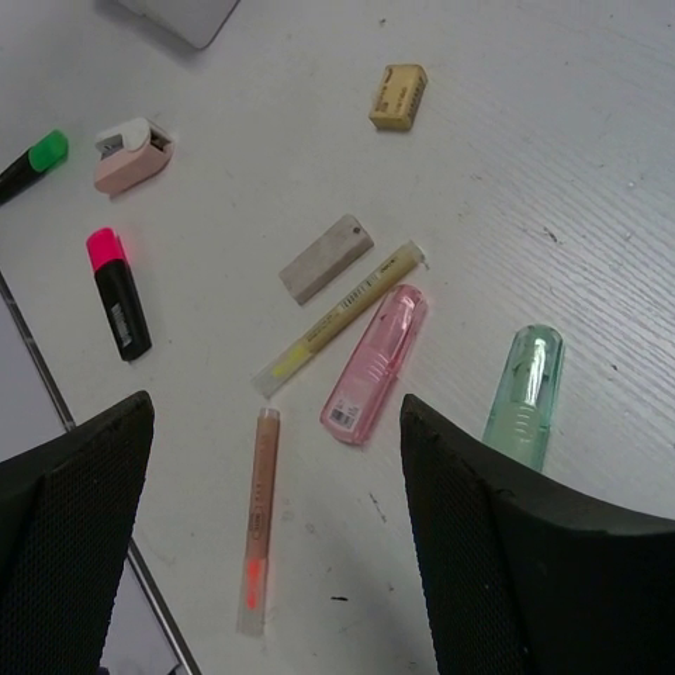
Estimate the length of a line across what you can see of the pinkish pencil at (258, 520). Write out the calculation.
Actual span: about 12.0 cm
Opposite edges: (249, 635), (268, 409)
Span in pixels = sqrt((268 - 249)^2 + (635 - 409)^2) = 227 px
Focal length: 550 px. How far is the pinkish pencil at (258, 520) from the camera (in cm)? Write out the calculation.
Depth = focal length * actual span / span in pixels = 550 * 12.0 / 227 = 29.1 cm
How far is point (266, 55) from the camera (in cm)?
38.1
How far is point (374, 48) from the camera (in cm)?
33.4
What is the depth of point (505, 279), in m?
0.265
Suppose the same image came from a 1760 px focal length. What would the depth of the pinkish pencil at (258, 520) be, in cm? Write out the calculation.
Depth = focal length * actual span / span in pixels = 1760 * 12.0 / 227 = 93.0 cm
